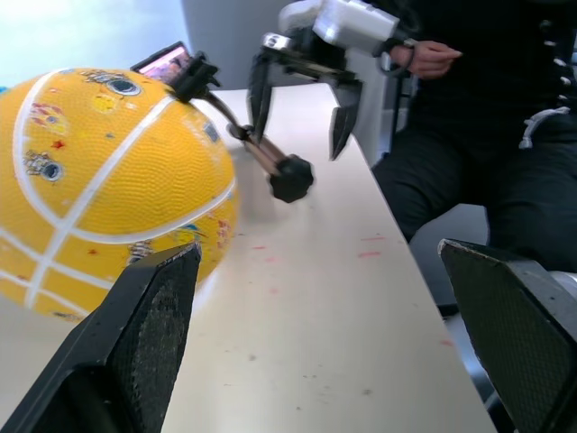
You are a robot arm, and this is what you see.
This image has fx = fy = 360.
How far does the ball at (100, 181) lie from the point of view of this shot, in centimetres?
16.7 cm
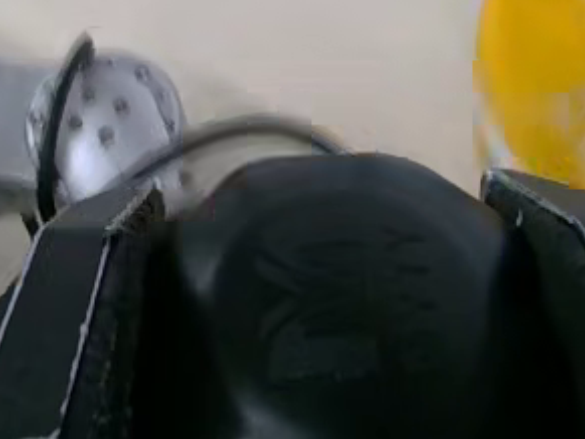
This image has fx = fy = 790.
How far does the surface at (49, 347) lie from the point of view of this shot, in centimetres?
6.4 cm
